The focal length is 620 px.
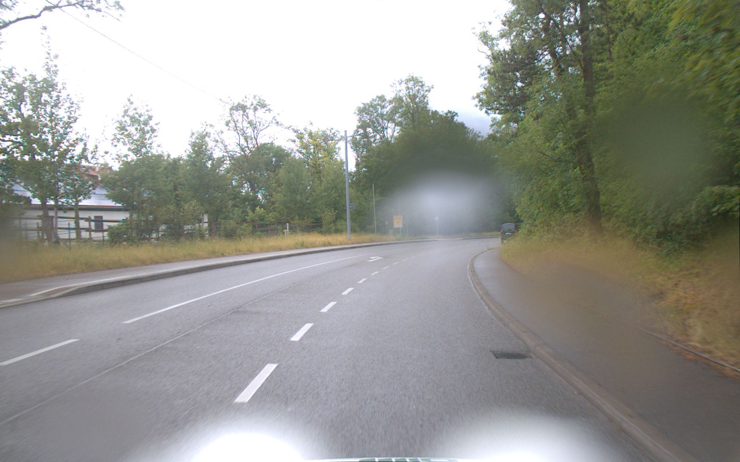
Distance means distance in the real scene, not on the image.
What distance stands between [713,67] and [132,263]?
2082cm

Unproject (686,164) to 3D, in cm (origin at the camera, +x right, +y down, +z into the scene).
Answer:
(518, -99, 1040)

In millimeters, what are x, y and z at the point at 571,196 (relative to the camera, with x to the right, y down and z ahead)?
(6072, -926, 19307)

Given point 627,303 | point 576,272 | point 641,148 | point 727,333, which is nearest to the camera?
point 727,333

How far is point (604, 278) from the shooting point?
11132 mm

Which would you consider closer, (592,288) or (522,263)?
(592,288)

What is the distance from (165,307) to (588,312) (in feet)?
23.9

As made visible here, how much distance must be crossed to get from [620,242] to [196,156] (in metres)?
33.9

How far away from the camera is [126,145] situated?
33.9m

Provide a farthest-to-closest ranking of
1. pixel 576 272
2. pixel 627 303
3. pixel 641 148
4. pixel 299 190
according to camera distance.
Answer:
pixel 299 190
pixel 576 272
pixel 641 148
pixel 627 303

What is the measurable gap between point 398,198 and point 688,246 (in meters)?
65.8

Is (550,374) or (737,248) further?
(737,248)

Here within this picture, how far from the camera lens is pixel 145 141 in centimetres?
3304

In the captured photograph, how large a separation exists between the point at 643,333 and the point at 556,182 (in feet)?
40.6

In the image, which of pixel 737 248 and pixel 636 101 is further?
pixel 636 101

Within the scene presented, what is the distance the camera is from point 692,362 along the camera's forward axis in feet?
20.3

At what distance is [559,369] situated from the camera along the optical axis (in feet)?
22.4

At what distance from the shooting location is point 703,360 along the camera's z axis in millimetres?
6228

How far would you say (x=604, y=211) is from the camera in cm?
1568

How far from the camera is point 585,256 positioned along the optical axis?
1325cm

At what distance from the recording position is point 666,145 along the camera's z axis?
1120 centimetres

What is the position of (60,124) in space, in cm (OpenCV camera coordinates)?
(-1326, -412, 2617)

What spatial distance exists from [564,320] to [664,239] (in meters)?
4.32
